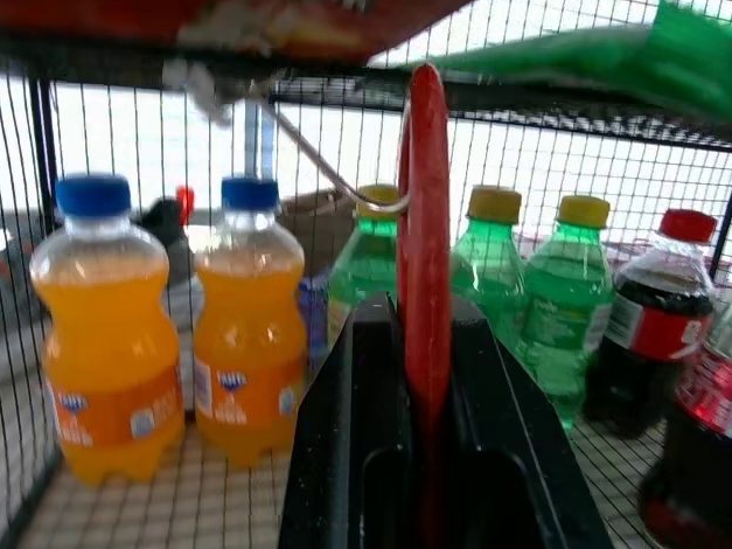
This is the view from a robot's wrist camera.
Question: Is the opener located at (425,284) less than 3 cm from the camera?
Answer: No

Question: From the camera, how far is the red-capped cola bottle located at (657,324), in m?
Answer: Estimated at 0.290 m.

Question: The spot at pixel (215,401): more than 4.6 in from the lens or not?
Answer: Yes

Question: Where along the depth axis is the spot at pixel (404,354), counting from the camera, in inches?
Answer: Estimated at 2.5 in.

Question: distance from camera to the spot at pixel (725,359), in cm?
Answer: Depth: 20.8 cm.

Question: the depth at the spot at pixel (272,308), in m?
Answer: Depth: 0.238 m.

